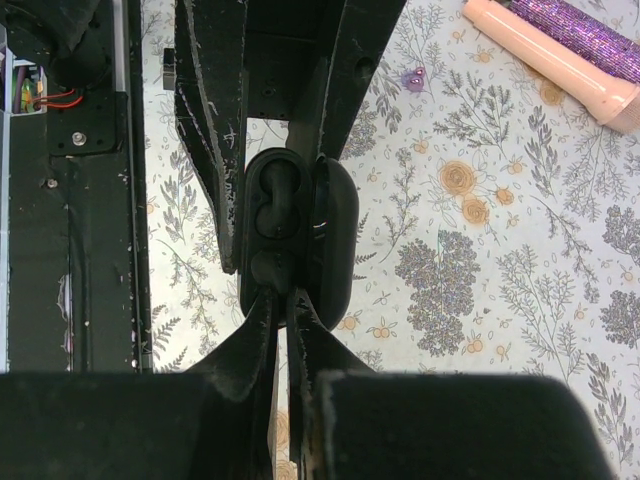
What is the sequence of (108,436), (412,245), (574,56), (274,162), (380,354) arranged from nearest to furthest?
(108,436), (274,162), (380,354), (412,245), (574,56)

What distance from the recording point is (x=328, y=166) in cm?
14.6

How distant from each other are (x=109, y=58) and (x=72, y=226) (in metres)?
0.188

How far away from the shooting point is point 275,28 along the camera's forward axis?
16.1cm

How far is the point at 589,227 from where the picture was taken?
0.494 m

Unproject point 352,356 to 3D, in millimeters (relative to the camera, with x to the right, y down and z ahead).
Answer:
(6, 23, 86)

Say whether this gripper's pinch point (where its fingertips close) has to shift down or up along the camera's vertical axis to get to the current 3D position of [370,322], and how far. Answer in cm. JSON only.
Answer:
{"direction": "down", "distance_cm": 6.3}

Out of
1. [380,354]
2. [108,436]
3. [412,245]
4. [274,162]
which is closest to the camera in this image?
[108,436]

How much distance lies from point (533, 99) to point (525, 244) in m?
0.174

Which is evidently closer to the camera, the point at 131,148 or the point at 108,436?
the point at 108,436

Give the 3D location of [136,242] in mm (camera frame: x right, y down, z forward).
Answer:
(-187, 2, 426)

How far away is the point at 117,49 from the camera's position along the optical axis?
0.464 meters

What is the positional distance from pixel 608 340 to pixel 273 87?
0.459 m

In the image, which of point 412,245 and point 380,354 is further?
point 412,245

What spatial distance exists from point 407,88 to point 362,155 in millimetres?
99

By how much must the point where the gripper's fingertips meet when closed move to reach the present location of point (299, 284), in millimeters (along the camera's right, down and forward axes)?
(5, -4, 8)

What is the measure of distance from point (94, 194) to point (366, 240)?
28.7 cm

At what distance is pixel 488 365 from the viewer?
1.467ft

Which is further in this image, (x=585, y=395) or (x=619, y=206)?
(x=619, y=206)

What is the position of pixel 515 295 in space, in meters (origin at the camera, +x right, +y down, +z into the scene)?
(0.203, 0.058, 0.467)

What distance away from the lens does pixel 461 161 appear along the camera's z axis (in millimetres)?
491

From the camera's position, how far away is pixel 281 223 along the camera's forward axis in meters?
0.151

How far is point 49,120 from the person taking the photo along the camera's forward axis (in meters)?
0.432

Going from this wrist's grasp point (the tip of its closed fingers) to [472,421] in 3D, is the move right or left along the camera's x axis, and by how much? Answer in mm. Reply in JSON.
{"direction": "right", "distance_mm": 24}

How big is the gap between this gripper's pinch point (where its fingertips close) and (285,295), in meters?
0.001

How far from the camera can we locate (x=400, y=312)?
0.447 m

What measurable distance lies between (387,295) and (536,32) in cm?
34.0
